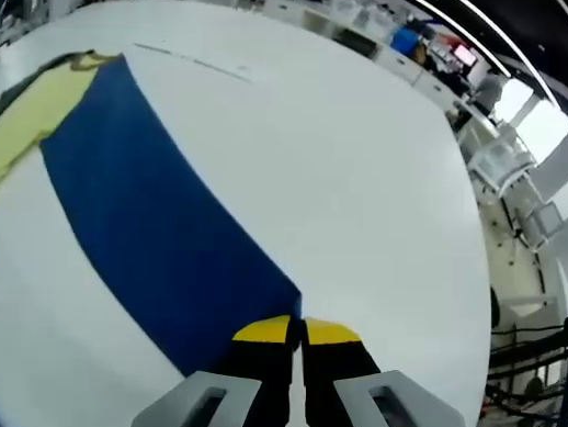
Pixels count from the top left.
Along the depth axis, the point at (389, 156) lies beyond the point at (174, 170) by 12.0 centimetres.
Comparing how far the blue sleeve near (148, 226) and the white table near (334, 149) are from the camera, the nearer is the blue sleeve.
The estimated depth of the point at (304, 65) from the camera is 40.2 centimetres.
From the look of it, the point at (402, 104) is 47.2 centimetres from the camera.
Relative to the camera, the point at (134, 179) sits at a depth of 15.7 centimetres.
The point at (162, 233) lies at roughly 14.7 centimetres from the camera.
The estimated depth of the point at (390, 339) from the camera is 14.9 centimetres.
